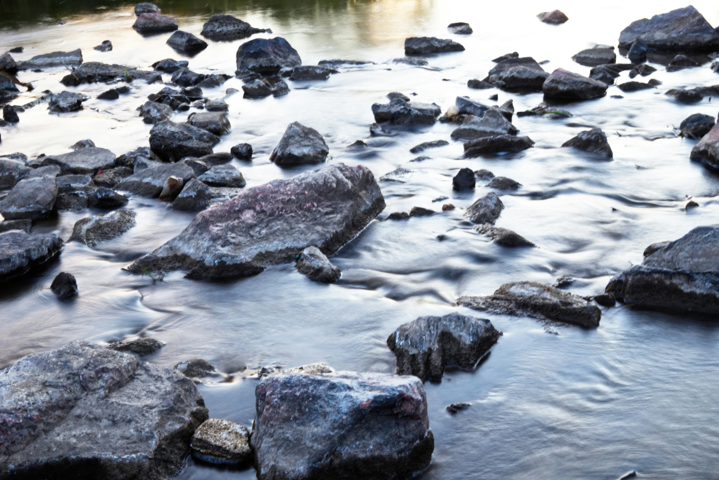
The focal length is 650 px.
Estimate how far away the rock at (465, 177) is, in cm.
599.2
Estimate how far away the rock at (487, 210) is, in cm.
538.7
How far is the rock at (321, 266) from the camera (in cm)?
451.6
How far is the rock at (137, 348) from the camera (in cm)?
375.4
